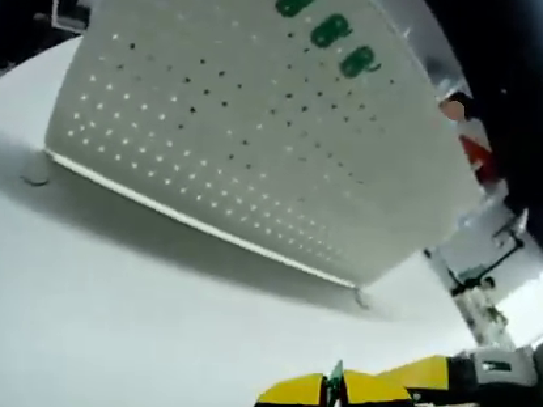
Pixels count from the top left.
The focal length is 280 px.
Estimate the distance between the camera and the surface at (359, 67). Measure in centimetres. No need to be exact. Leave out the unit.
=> 29
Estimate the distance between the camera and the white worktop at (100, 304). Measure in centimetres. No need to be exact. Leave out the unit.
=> 23
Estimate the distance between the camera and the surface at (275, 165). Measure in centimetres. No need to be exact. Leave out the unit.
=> 37
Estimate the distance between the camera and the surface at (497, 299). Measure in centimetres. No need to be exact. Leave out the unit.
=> 339
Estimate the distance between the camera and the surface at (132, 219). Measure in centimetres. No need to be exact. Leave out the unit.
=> 34
